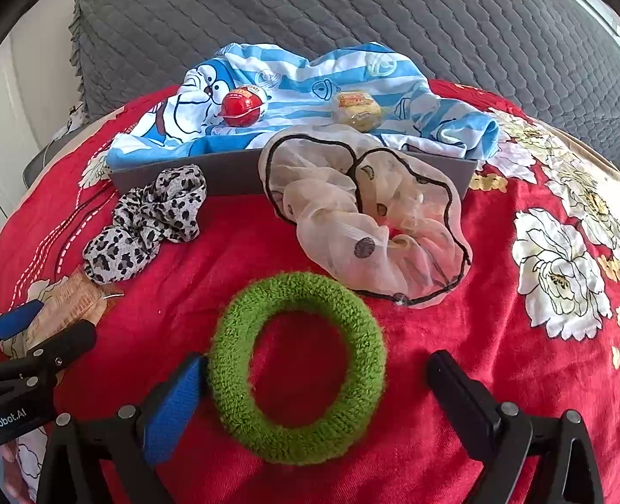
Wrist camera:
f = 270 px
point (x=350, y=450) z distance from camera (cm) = 7.8
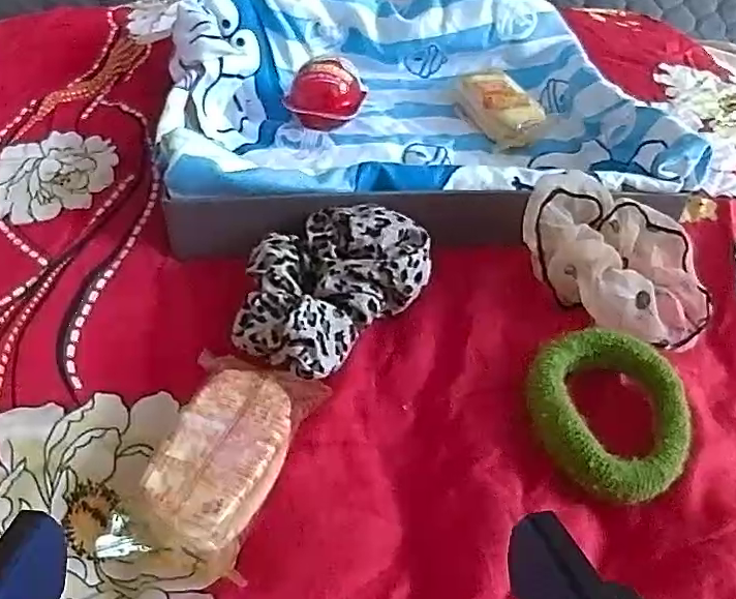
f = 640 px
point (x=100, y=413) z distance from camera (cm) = 25.1
